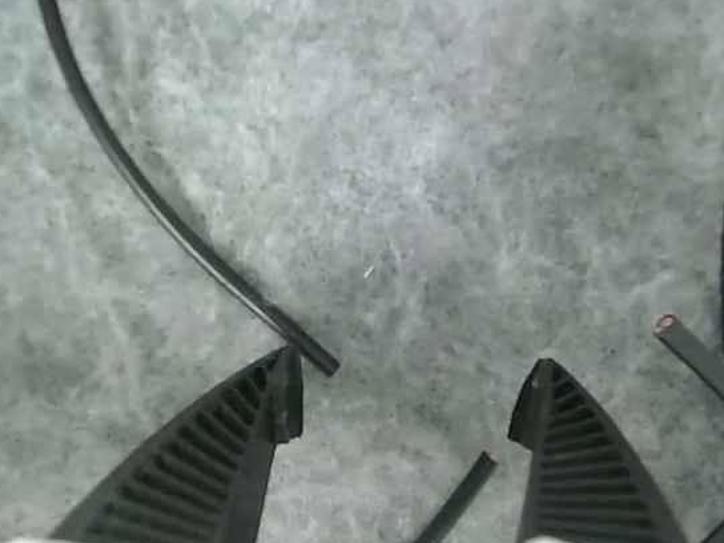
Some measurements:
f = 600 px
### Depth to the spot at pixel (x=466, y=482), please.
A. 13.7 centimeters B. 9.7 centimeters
A.

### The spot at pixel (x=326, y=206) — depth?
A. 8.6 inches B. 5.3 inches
B.

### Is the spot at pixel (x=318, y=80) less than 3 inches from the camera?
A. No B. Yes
A.

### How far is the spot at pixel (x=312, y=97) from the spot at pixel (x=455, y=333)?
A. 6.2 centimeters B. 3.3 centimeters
A.

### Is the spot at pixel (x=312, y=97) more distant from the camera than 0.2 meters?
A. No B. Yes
A.

